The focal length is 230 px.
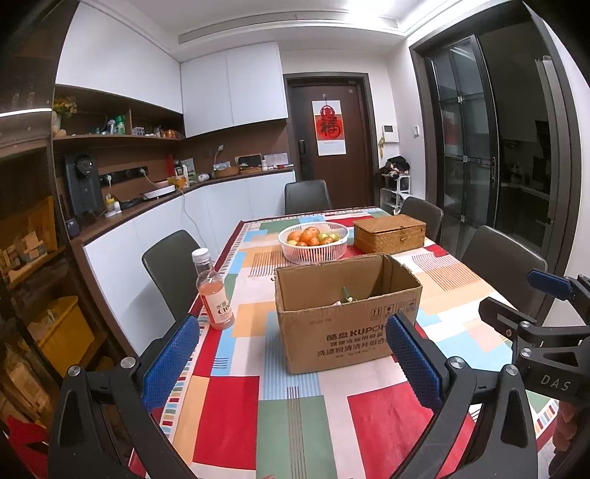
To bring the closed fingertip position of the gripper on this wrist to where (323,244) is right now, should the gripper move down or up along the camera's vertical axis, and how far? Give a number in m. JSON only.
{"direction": "up", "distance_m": 0.055}

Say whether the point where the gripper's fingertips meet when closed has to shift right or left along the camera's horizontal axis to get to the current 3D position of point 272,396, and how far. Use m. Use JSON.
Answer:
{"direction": "left", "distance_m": 0.034}

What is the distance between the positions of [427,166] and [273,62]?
1.760m

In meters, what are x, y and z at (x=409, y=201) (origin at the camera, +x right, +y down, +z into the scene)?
(0.635, -0.266, 1.095)

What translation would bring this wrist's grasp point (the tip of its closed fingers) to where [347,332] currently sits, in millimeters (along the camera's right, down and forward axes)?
(85, 93, 199)

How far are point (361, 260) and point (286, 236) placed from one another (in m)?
0.477

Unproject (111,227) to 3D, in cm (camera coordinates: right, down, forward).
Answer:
(-83.3, -10.8, 79.4)

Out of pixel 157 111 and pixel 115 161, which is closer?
pixel 115 161

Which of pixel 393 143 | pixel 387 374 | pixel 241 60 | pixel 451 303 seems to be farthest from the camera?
pixel 393 143

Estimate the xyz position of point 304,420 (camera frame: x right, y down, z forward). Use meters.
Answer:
(0.019, 0.265, 0.280)

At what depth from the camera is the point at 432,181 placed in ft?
5.852

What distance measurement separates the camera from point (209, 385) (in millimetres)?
354

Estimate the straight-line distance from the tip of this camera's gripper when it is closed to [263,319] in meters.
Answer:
0.428

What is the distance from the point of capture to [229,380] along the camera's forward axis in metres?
0.367

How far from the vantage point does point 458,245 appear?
1.654 meters

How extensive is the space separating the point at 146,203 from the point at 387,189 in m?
2.284

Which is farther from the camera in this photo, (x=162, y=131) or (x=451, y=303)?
(x=162, y=131)

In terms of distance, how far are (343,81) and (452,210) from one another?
1.867 meters

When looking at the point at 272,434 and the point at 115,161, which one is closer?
the point at 272,434

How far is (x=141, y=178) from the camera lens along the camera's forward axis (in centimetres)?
157.0

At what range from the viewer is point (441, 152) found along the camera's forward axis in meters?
1.602

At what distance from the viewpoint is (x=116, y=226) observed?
2.735 ft

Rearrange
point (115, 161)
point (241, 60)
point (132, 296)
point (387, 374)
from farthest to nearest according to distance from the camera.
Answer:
point (241, 60)
point (115, 161)
point (132, 296)
point (387, 374)

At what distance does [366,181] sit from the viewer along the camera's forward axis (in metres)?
2.581

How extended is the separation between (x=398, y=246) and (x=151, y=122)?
7.479 feet

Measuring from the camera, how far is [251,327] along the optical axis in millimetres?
507
